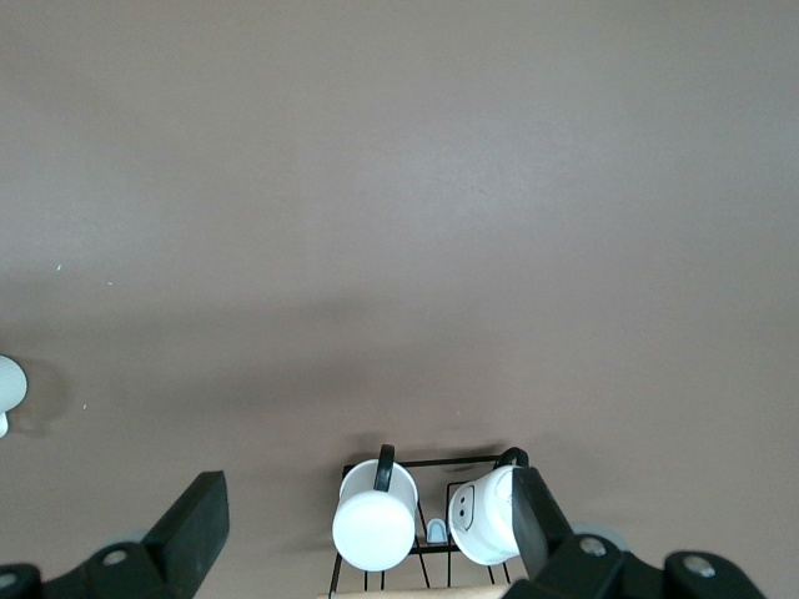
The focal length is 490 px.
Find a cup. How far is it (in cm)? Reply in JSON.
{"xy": [378, 496], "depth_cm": 50.5}
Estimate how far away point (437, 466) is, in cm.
64.8
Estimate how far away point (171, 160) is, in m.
0.589
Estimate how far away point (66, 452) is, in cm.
64.4
